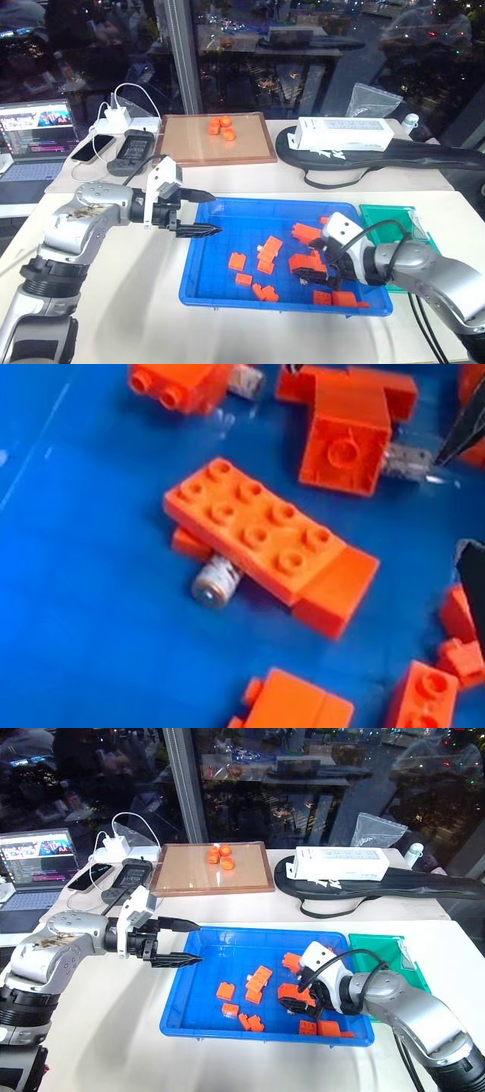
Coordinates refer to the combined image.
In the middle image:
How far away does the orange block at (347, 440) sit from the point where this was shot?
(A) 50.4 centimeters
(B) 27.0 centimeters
B

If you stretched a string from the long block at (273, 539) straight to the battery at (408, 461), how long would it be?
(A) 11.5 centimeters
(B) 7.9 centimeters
B

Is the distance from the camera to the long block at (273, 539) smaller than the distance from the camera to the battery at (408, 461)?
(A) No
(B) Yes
B

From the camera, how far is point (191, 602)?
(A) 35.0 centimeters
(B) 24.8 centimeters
B

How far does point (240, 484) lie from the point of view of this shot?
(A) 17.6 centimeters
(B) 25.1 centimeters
B

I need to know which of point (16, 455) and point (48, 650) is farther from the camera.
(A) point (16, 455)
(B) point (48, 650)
A

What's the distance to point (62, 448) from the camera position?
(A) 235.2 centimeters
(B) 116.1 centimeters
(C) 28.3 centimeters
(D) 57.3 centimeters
C

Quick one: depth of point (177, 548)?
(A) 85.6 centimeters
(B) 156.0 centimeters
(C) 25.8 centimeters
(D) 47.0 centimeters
C

